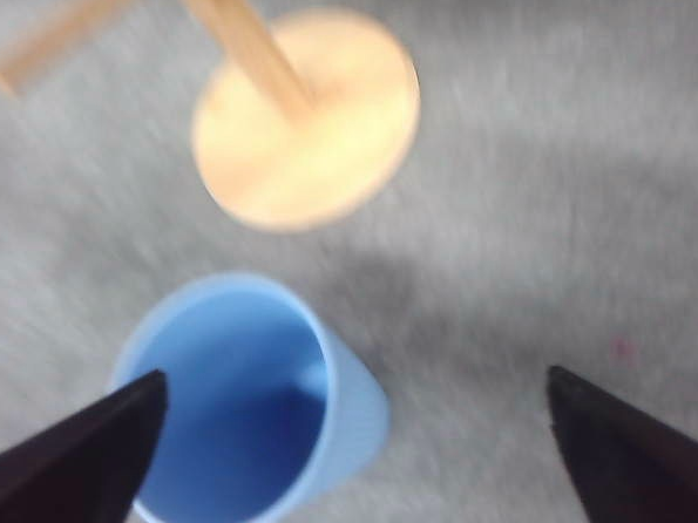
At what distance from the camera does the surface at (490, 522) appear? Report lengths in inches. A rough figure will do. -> 9 in
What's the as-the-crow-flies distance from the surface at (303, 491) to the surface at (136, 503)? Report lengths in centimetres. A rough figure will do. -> 7 cm
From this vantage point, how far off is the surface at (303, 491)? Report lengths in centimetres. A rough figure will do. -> 16 cm
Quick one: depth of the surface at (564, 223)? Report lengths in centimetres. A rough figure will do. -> 26 cm
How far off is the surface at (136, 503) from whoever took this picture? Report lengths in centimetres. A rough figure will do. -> 10 cm
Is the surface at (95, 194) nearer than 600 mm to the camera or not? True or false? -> True
